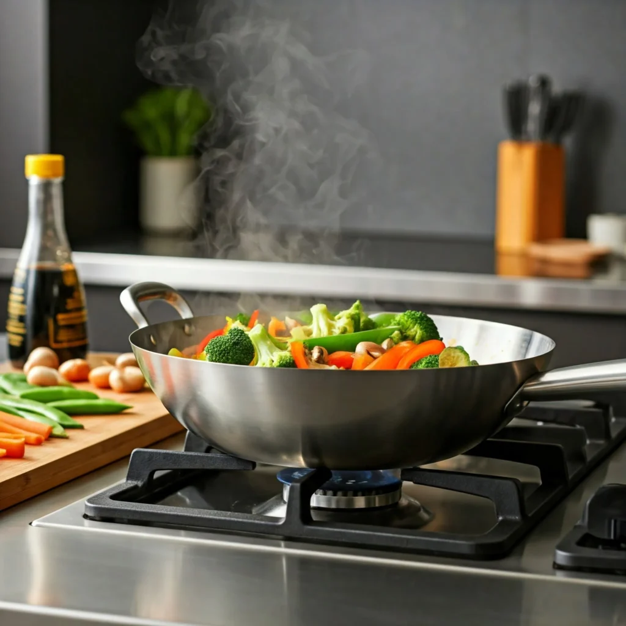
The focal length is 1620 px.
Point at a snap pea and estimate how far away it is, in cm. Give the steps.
Location: (349, 340)
Edge pixels: (306, 346), (397, 329)
Apparent size = √((397 − 306)² + (346 − 329)²) = 93 px
Real size ≈ 7.2 cm
Depth = focal length × real size ÷ apparent size = 1620 × 7.2 ÷ 93 = 125.4 cm
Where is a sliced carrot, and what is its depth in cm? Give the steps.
Location: (391, 357)
Edge pixels: (365, 368), (413, 343)
Apparent size = √((413 − 365)² + (368 − 343)²) = 54 px
Real size ≈ 4.0 cm
Depth = focal length × real size ÷ apparent size = 1620 × 4.0 ÷ 54 = 120.0 cm
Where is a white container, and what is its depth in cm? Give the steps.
Location: (167, 194)
Edge pixels: (167, 234), (168, 156)
Apparent size = √((168 − 167)² + (234 − 156)²) = 78 px
Real size ≈ 14.1 cm
Depth = focal length × real size ÷ apparent size = 1620 × 14.1 ÷ 78 = 292.8 cm
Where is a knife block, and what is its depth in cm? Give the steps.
Location: (529, 194)
Edge pixels: (522, 251), (536, 142)
Apparent size = √((536 − 522)² + (251 − 142)²) = 110 px
Real size ≈ 17.6 cm
Depth = focal length × real size ÷ apparent size = 1620 × 17.6 ÷ 110 = 259.2 cm
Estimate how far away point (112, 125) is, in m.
2.91
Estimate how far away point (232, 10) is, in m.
2.98
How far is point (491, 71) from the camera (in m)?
2.82
